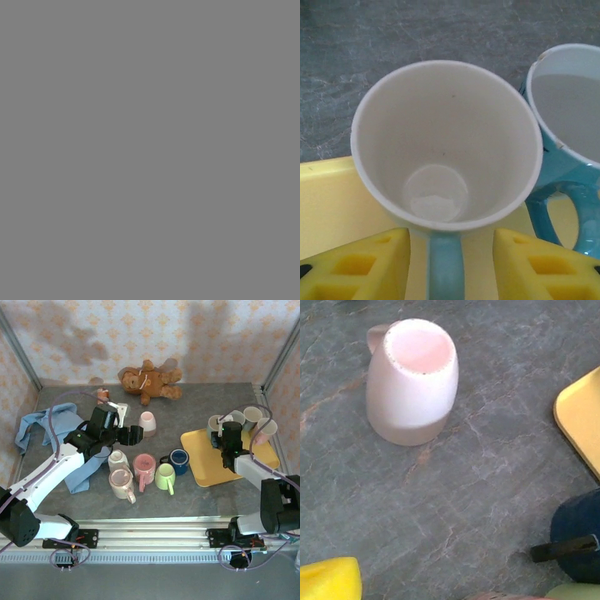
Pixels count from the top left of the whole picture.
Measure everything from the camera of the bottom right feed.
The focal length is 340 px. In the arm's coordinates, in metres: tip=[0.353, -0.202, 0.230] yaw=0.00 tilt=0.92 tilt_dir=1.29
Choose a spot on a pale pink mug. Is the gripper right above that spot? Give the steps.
Pale pink mug: at (413, 381)
Going straight down, the gripper lands at: (405, 582)
Offset right in the image: about -0.015 m (as if seen from straight overhead; perspective puts the point's pixel right of the landing spot)
Offset up in the image: about 0.131 m
Image right, in the arm's axes = (cos(yaw), sin(yaw)) = (cos(0.00), sin(0.00)) = (1.000, 0.000)
Image up, in the arm's axes = (-sin(yaw), cos(yaw)) = (0.000, 1.000)
Move = offset right * image right + offset up * image up = -0.015 * (1.000, 0.000) + 0.131 * (0.000, 1.000) = (-0.015, 0.131) m
Target = tip + move = (0.353, -0.202) + (-0.015, 0.131) = (0.338, -0.071) m
Length of the move = sqrt((-0.015)^2 + 0.131^2) = 0.132 m
Lined up (within 0.02 m)? 0.132 >= 0.02, so no
